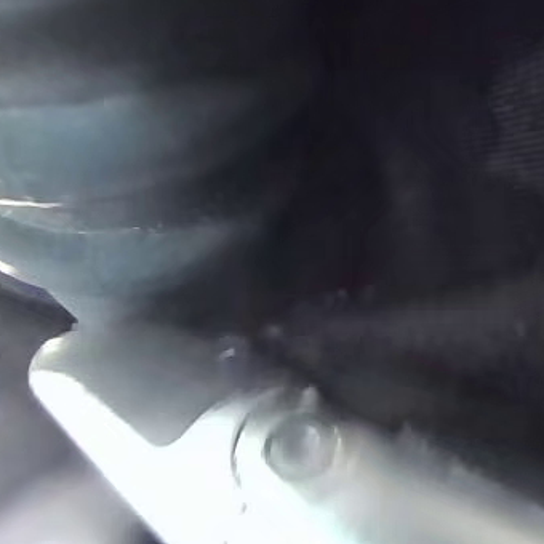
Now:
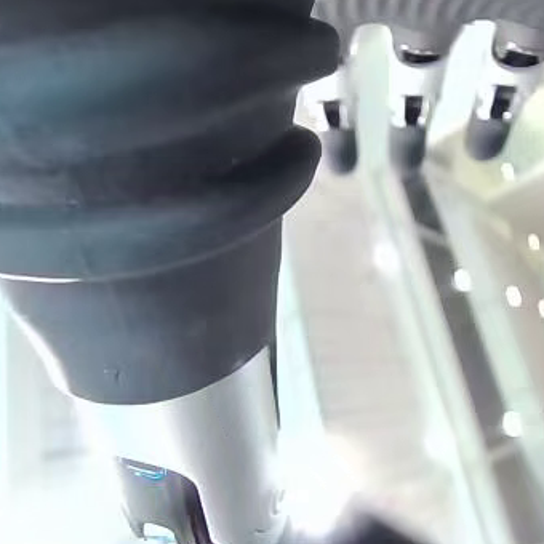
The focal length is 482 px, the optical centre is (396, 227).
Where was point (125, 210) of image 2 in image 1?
moved
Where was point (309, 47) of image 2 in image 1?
on the gripper
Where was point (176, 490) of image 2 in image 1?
moved
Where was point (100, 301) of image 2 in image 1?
moved
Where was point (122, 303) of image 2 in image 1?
moved
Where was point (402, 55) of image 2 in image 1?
moved
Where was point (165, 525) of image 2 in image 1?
moved
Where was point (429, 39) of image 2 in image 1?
moved
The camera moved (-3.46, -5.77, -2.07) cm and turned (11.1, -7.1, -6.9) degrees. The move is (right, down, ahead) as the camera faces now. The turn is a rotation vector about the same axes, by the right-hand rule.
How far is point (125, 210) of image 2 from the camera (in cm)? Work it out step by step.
In image 1: it moved, so can't triangulate
Estimated depth ≈ 5.5 cm
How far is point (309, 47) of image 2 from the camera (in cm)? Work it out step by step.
In image 1: it moves with the camera, so can't triangulate
Estimated depth ≈ 6.2 cm
